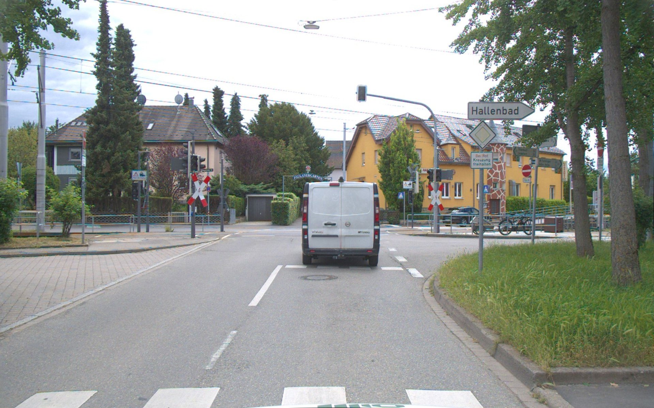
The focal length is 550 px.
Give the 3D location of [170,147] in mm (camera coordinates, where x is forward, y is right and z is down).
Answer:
(46843, -13823, -4312)

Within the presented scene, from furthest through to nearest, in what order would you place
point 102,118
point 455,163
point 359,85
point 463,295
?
point 455,163
point 102,118
point 359,85
point 463,295

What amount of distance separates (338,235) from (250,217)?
39.6 m

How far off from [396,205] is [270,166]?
15497mm

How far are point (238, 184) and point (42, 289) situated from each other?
3883 centimetres

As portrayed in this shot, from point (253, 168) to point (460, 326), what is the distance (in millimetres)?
49422

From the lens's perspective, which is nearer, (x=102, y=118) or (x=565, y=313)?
(x=565, y=313)

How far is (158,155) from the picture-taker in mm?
47734

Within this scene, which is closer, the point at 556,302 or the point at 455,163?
the point at 556,302

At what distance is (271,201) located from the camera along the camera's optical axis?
51.2 m

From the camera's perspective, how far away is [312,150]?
6424cm

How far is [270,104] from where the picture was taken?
67573 millimetres

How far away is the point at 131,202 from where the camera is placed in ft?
136

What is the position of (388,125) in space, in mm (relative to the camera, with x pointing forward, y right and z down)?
(56500, 5769, -7362)

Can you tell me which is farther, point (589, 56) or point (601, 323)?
point (589, 56)

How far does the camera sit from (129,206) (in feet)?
136

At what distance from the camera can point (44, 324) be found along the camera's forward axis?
7128 millimetres

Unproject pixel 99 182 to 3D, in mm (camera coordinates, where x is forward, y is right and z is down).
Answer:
(39573, -16744, -1261)

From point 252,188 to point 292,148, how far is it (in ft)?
39.0

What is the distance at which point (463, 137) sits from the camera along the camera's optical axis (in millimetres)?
59160

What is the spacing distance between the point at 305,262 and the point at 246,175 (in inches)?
1662

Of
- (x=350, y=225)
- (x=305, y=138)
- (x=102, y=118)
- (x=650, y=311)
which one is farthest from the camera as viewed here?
(x=305, y=138)

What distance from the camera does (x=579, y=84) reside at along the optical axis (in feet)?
38.3
